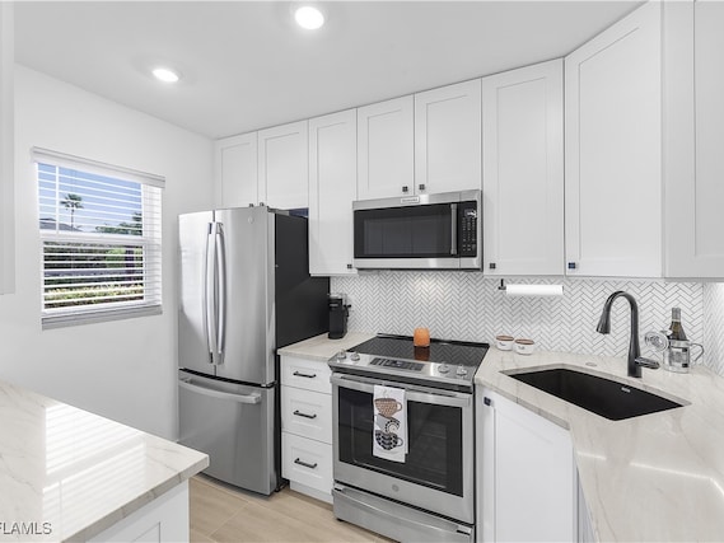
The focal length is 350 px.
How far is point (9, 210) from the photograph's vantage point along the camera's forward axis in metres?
0.51

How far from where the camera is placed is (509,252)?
1885mm

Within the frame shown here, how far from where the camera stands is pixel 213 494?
227cm

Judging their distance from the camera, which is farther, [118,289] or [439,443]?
[118,289]

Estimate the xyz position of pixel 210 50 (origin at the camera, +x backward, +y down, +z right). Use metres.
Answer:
(-1.72, -1.09, -0.74)

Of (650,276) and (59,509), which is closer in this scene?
(59,509)

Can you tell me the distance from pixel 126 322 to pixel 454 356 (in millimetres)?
2155

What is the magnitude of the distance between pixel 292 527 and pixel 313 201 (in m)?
2.02

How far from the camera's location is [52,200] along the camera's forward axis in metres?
2.03

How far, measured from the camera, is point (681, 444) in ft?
3.17

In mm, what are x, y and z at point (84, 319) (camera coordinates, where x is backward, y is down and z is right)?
(-2138, 295, -1682)

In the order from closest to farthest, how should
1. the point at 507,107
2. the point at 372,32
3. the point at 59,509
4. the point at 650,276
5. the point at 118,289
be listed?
the point at 59,509 → the point at 650,276 → the point at 372,32 → the point at 507,107 → the point at 118,289

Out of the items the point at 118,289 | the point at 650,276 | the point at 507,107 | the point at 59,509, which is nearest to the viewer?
the point at 59,509

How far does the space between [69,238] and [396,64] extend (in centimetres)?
214

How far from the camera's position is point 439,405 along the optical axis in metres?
1.70

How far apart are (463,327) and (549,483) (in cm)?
108

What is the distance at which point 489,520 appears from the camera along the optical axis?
1.60m

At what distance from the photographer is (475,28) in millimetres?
1562

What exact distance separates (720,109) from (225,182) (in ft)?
9.55

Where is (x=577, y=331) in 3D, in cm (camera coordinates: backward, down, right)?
(-197, 35, 125)

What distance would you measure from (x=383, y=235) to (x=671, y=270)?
4.52 feet

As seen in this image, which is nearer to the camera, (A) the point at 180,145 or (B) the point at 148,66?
(B) the point at 148,66

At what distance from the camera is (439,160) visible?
2.06 meters
